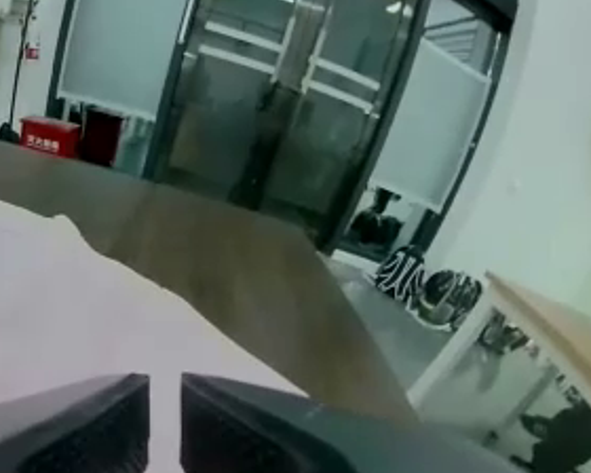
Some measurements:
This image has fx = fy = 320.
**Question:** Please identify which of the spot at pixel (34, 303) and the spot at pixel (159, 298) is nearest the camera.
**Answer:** The spot at pixel (34, 303).

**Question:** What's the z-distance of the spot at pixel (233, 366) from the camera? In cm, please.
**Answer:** 19.8 centimeters.

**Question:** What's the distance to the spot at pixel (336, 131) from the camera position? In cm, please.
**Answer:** 253.2 centimeters.

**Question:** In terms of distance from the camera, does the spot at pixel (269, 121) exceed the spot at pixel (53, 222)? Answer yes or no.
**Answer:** Yes.

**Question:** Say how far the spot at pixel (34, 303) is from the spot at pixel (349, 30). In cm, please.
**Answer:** 268.2 centimeters.

